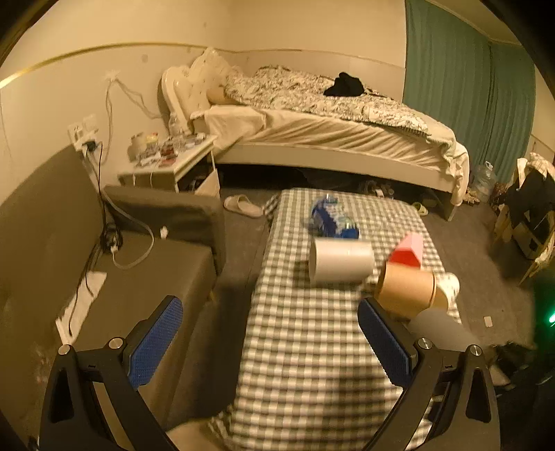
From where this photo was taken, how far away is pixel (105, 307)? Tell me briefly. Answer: 507 millimeters or so.
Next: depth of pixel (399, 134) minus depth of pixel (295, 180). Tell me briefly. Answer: Close to -604 millimeters.
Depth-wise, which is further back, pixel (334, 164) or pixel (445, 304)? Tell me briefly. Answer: That's pixel (334, 164).
